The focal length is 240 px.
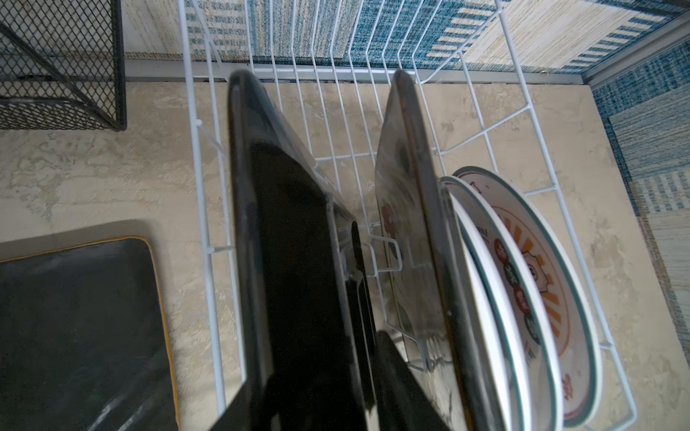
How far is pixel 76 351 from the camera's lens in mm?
206

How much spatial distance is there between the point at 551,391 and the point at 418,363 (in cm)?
7.6

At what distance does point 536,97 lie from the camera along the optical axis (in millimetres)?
434

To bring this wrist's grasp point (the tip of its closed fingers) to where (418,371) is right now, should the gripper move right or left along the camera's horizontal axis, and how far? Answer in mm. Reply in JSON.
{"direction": "right", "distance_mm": 62}

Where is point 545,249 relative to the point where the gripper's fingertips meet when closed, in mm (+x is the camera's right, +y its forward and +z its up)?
(126, 45, 29)

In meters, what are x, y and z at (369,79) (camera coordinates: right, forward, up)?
(0.056, 0.348, 0.175)

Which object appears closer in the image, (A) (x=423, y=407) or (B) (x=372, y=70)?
(A) (x=423, y=407)

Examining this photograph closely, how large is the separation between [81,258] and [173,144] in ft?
0.423

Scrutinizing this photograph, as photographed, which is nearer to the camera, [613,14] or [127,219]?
[127,219]

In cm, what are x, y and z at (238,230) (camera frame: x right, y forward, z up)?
(-2.4, 6.3, -0.5)

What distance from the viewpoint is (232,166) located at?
65 mm

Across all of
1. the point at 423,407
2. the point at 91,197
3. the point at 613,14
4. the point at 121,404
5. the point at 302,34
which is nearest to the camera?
the point at 423,407

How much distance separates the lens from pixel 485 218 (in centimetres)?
14.6

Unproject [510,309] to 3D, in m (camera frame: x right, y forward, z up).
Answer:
(0.086, 0.115, -0.046)

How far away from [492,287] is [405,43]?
0.346 meters

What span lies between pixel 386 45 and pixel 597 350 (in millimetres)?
355

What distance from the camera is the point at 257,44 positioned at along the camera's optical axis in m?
0.299

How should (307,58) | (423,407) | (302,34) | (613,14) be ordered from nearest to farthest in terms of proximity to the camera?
1. (423,407)
2. (302,34)
3. (307,58)
4. (613,14)

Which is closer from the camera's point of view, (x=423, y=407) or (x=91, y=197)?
(x=423, y=407)

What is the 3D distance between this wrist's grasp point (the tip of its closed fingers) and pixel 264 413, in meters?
0.044

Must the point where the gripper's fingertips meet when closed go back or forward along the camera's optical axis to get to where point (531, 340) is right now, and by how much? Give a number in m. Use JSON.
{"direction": "forward", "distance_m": 0.027}

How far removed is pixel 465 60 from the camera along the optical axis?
1.345 ft

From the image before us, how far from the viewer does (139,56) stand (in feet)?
0.912

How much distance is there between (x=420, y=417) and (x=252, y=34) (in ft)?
1.156

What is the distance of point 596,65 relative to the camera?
19.39 inches

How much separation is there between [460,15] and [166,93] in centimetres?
38.7

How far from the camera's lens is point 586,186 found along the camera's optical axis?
42.5cm
